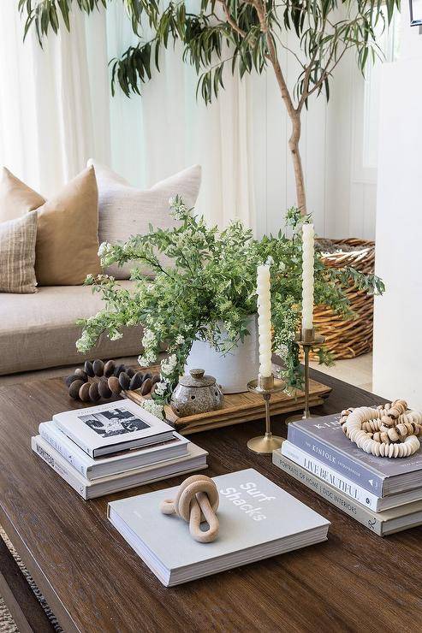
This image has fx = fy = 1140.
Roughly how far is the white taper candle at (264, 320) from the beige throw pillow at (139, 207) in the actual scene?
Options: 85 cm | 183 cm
183 cm
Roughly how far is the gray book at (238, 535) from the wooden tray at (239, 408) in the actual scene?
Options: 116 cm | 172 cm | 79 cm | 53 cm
53 cm
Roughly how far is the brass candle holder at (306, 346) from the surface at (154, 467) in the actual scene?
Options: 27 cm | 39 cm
39 cm
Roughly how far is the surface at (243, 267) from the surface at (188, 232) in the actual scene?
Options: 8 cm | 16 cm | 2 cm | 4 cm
16 cm
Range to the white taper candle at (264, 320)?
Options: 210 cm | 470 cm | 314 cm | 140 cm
210 cm
